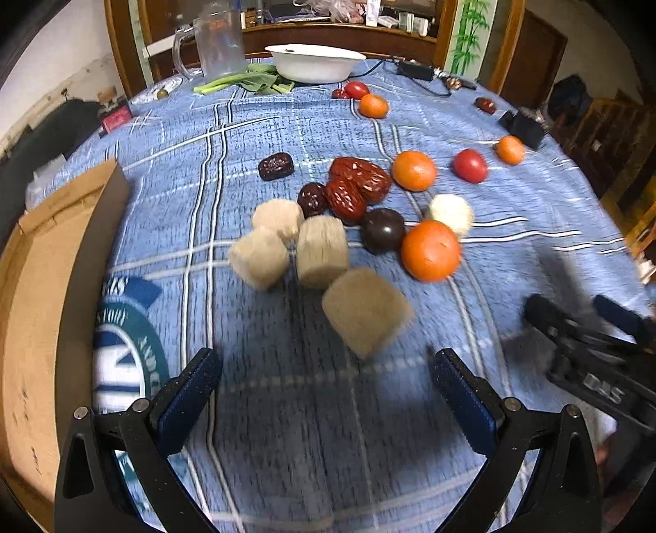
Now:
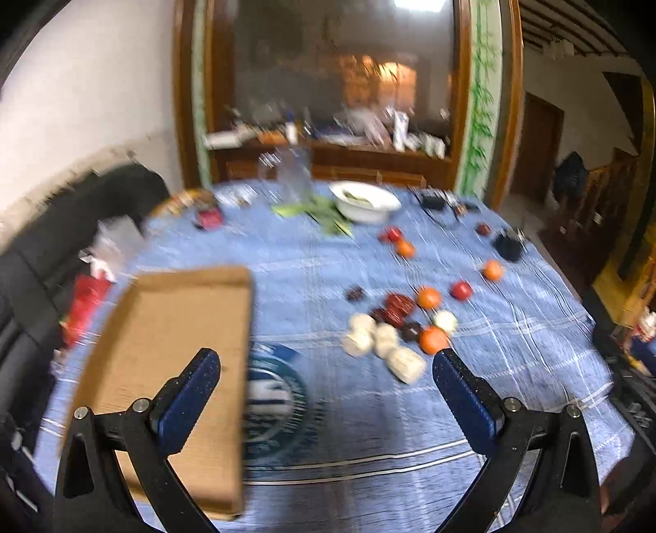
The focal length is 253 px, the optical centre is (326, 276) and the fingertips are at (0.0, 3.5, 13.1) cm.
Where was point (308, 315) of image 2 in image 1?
[193, 214]
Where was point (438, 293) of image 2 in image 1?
[431, 163]
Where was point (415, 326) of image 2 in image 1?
[391, 218]
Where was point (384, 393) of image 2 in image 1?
[315, 377]
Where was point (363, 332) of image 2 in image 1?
[276, 233]
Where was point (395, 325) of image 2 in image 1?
[345, 216]
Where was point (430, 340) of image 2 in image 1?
[422, 247]
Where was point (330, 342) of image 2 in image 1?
[215, 260]
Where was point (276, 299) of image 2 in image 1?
[154, 198]
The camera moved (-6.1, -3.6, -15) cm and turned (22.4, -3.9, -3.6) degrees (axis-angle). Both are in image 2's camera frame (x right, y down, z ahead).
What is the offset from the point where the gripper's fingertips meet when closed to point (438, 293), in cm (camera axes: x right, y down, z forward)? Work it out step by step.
Match in image 1: (431, 163)
Lens distortion: too large to triangulate
Depth by eye ≈ 32.6 cm
Right of the camera ≈ 15.4 cm
Down from the camera ≈ 2.4 cm
Offset = (right, down, depth) - fingertips = (15.4, 2.4, 32.6) - (0.0, 3.5, 13.1) = (15.4, -1.1, 19.5) cm
Is that point where the fingertips would close? no
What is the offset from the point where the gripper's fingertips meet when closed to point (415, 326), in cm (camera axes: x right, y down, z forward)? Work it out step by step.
Match in image 1: (391, 218)
Lens distortion: small
Corrected for the turn = (391, 218) rotated by (-22.4, 3.9, 3.6) degrees = (410, 323)
Shift in x = 410 - 415 = -5 px, too small to triangulate
Depth by eye ≈ 28.2 cm
Right of the camera ≈ 10.5 cm
Down from the camera ≈ 5.9 cm
Offset = (right, down, depth) - fingertips = (10.5, 5.9, 28.2) - (0.0, 3.5, 13.1) = (10.5, 2.4, 15.1) cm
Is that point where the fingertips would close? no
